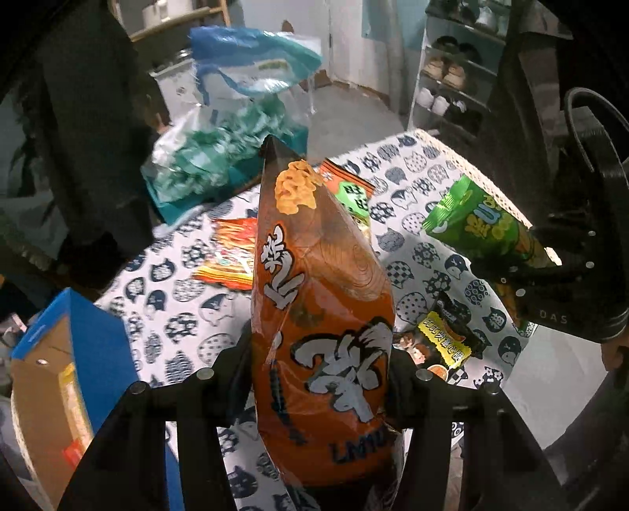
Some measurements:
What's the depth to the surface at (393, 399)?
0.073 m.
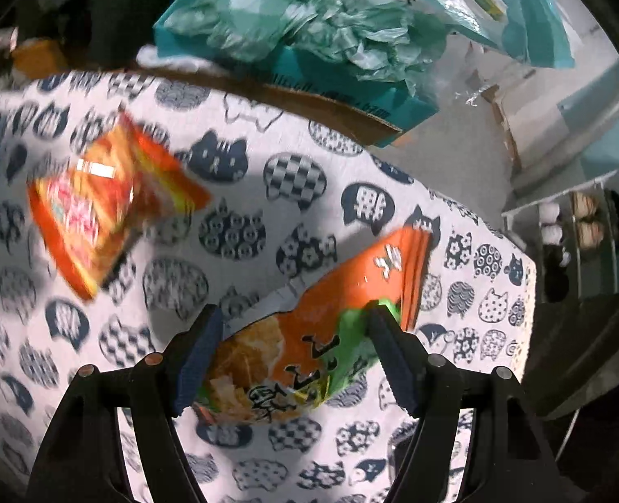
What's the depth to the surface at (158, 227)?
0.136 m.
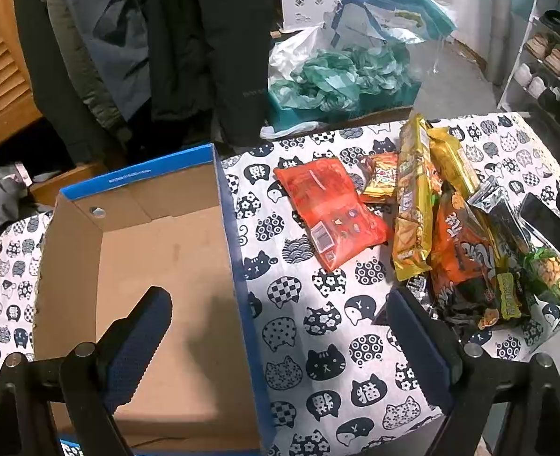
What's the depth to the surface at (467, 2)?
1.009 m.
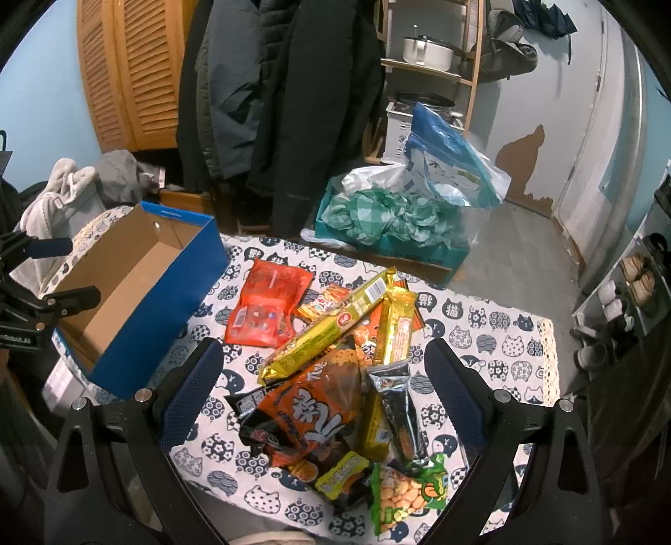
What's the depth to the surface at (280, 81)?
0.486 m.
